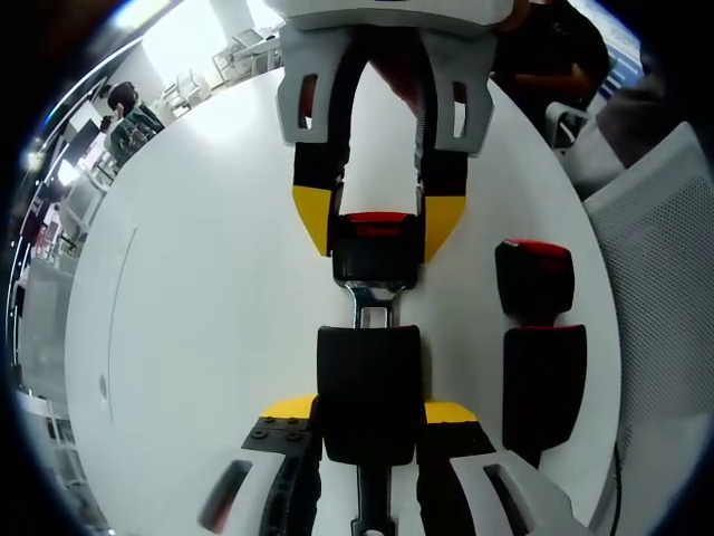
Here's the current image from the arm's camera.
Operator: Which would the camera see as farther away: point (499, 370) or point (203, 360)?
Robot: point (203, 360)
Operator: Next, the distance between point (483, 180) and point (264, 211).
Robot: 7.2 inches
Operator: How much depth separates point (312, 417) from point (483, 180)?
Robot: 3.2 inches
